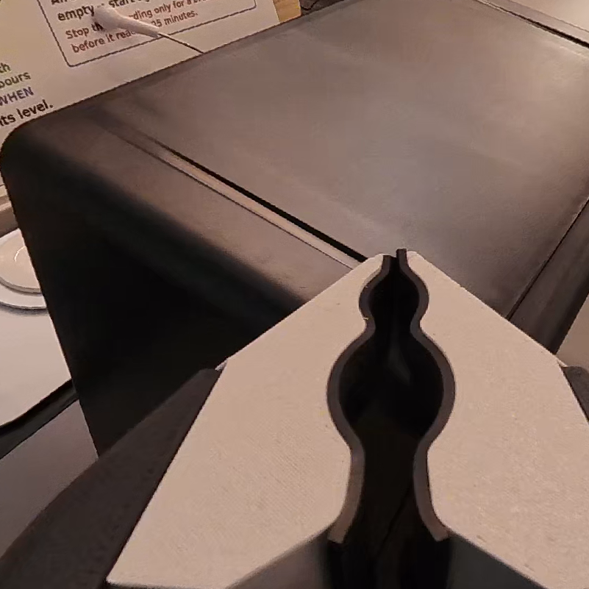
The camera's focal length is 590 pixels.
The real-world distance between the point at (189, 70) and the point at (523, 204) is approximately 12.4 cm.
The point at (433, 484) sits 7.3 cm from the camera.
Looking at the point at (189, 70) and the point at (76, 583), the one further back is the point at (189, 70).
Between the point at (523, 204) and the point at (520, 123), the object deeper in the scene is the point at (520, 123).
